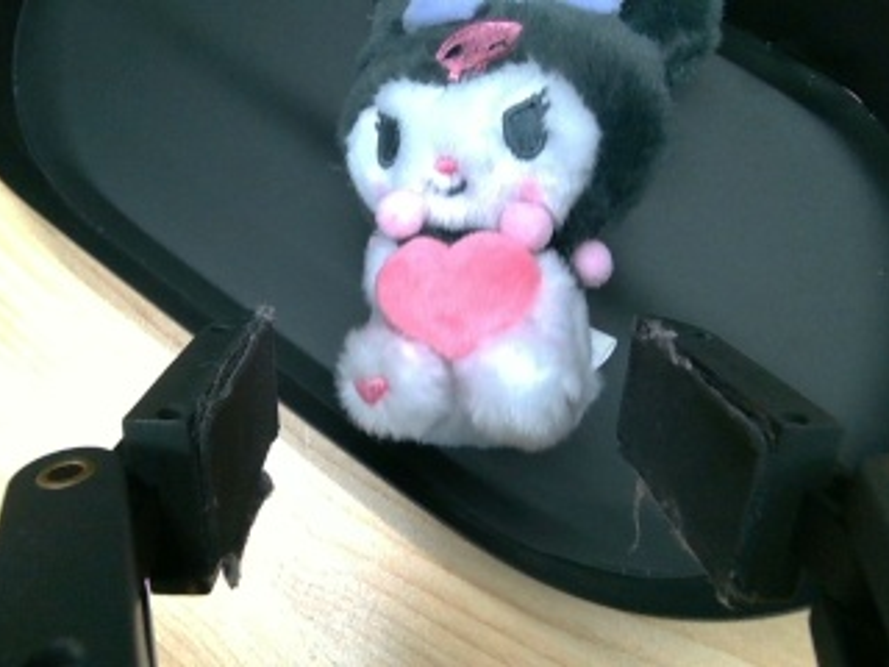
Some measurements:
<question>How wide does the big pink heart measure, in inches?</question>
<answer>1.0 inches.</answer>
<question>If you stretched a string from the small plush toy at (x=504, y=123) straight to the big pink heart at (x=454, y=290), how long would it be, in inches?</question>
<answer>1.4 inches.</answer>
<question>Find the depth of the black oval tray. Use inches.</question>
<answer>7.4 inches.</answer>
<question>Find the distance between the big pink heart and the camera. Use inches.</question>
<answer>4.5 inches.</answer>
